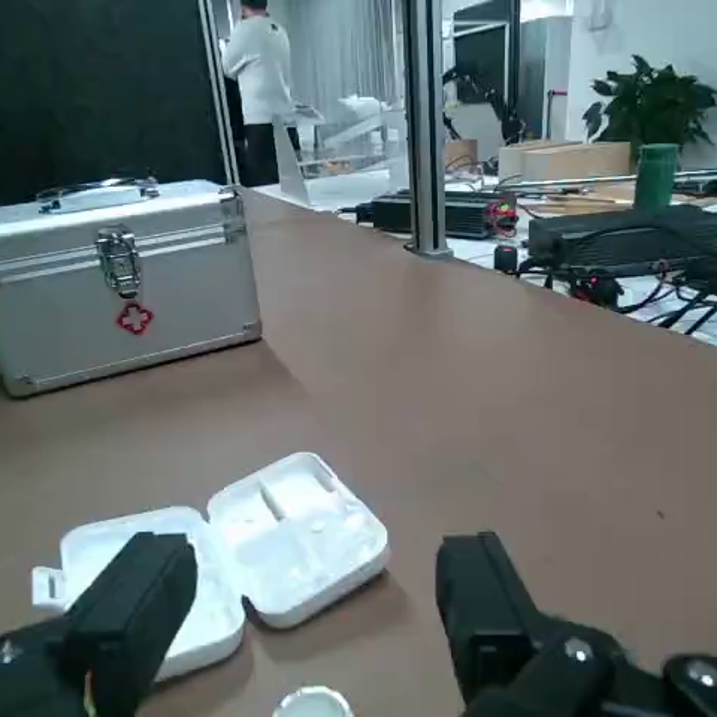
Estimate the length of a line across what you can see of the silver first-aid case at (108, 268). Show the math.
True span ≈ 17.5 cm
Edges: (88, 185), (133, 368)
Span in pixels = √((133 - 88)² + (368 - 185)²) = 188 px
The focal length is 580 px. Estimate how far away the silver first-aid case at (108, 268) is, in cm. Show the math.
Depth = focal length × true span / span in pixels = 580 × 17.5 / 188 = 54.0 cm
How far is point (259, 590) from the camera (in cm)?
28.1
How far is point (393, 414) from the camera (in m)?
0.458
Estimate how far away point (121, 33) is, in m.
1.598
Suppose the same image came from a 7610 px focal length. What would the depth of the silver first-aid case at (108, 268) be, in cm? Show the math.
Depth = focal length × true span / span in pixels = 7610 × 17.5 / 188 = 708.4 cm
